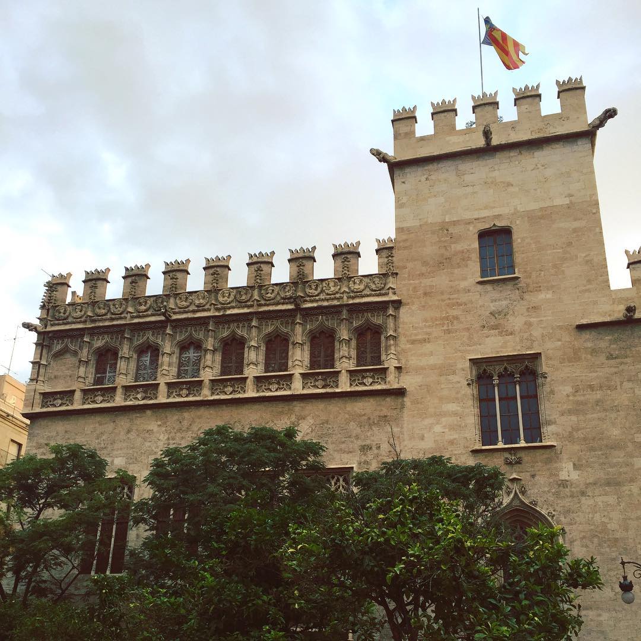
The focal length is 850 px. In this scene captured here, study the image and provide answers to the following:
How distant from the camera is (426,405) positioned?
24.1 meters

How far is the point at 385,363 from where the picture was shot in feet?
82.1

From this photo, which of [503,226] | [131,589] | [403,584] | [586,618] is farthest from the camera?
[503,226]

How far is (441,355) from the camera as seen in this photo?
24719mm

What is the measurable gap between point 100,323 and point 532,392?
13932mm

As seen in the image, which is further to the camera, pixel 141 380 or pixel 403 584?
pixel 141 380

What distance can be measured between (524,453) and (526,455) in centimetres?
9

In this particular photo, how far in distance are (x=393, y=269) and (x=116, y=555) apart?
464 inches

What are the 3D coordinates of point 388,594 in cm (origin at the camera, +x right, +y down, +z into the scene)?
(115, 462, 1440)

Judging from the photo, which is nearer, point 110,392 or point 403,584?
point 403,584

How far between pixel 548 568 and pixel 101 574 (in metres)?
8.76

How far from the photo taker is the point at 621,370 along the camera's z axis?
910 inches

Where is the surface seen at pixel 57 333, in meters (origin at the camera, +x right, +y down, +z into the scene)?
(-8.74, 0.44, 28.33)

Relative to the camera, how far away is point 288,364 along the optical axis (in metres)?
25.9

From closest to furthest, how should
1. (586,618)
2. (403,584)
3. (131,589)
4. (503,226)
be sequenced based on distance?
1. (403,584)
2. (131,589)
3. (586,618)
4. (503,226)

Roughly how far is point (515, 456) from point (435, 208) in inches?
331

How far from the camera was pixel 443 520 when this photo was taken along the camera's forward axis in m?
14.2

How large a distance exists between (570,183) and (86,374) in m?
16.3

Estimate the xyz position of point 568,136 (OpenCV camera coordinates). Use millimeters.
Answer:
(7664, -5681, 26375)

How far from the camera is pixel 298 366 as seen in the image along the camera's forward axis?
25.6 meters

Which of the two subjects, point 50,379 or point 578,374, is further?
point 50,379

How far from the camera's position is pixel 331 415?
24.6 m

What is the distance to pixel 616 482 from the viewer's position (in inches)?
859
